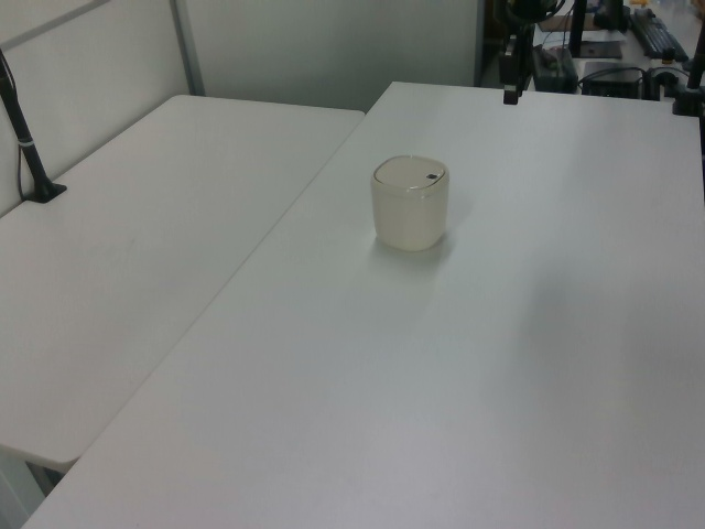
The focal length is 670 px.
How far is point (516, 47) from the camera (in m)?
0.952
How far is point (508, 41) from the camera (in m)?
0.950
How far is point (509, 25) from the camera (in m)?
0.938
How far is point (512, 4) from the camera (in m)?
0.920
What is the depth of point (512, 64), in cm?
94.5
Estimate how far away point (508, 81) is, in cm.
97.8
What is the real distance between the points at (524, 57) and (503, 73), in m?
0.040
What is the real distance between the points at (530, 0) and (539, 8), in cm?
2.0
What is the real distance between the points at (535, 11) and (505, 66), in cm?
8.2
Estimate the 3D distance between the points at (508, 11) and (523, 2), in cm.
2.4
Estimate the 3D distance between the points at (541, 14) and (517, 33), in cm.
4.0
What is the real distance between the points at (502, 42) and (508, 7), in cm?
5.9
